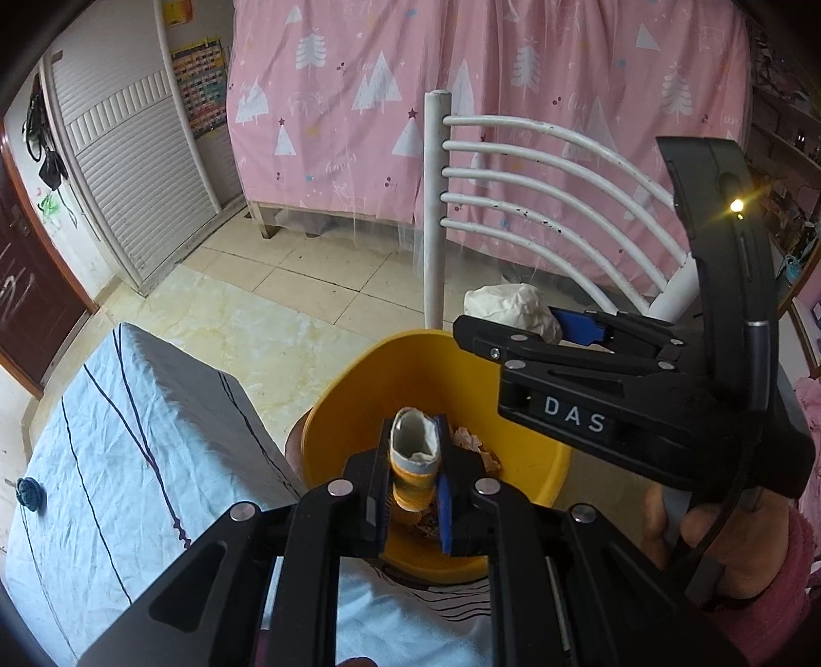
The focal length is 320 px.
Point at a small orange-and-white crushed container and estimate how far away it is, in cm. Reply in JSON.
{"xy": [414, 464], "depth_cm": 8.6}
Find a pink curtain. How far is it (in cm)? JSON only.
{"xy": [462, 103], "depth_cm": 75.1}
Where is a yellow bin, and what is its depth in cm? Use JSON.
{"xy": [334, 410], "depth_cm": 29.9}
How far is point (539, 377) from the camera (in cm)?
9.4
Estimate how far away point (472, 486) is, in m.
0.078
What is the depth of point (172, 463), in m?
0.140
